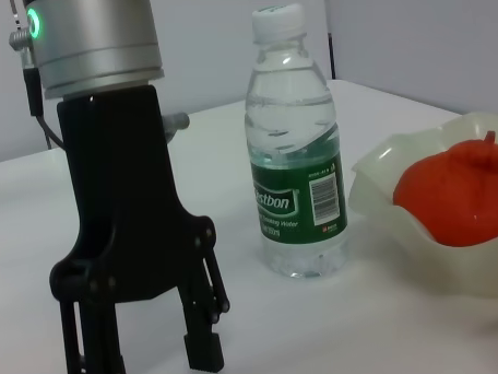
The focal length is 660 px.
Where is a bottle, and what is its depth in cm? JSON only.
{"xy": [297, 179], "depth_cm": 41.4}
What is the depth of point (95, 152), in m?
0.278
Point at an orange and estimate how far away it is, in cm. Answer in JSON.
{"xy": [461, 195], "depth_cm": 42.2}
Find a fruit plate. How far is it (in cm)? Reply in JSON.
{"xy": [389, 176], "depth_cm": 48.9}
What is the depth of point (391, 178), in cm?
48.8
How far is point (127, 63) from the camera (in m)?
0.279
